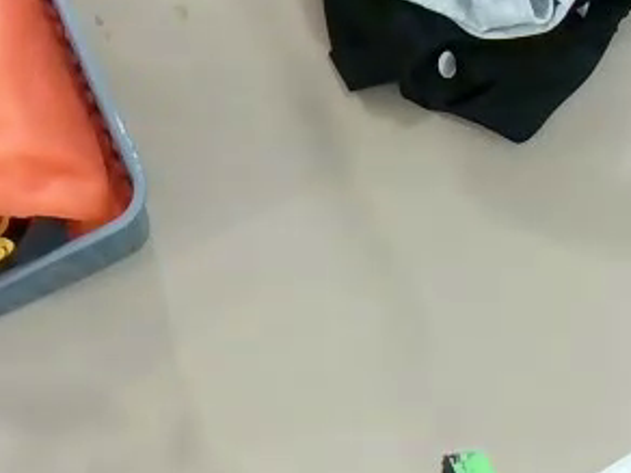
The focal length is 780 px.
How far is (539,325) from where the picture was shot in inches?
20.21

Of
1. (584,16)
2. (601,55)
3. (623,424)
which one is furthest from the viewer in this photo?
(601,55)

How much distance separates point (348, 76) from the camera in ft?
1.684

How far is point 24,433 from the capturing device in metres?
0.470

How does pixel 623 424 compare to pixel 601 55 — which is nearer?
pixel 623 424

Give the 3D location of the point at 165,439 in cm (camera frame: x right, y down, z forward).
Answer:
(-9.4, 12.9, 47.8)

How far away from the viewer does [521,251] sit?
1.704 feet

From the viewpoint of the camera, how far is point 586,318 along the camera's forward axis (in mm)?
517

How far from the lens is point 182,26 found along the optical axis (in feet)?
1.709

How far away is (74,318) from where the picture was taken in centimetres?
48.3

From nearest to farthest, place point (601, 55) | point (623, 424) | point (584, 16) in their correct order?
point (584, 16) < point (623, 424) < point (601, 55)

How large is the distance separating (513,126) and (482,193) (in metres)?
0.051

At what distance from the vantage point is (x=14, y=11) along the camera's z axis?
39.3cm

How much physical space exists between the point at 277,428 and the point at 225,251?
11.8 centimetres

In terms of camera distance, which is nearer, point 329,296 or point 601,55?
point 329,296

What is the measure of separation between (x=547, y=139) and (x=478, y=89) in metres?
0.067

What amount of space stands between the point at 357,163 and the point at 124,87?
165mm

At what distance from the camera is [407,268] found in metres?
0.510

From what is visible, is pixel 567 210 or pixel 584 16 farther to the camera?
pixel 567 210

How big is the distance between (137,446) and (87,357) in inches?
2.58

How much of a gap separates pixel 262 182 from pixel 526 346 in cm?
20.8

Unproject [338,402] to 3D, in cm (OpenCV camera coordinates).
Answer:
(1.6, 10.6, 49.2)

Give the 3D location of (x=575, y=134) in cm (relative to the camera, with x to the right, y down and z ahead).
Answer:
(18.8, -7.2, 53.7)
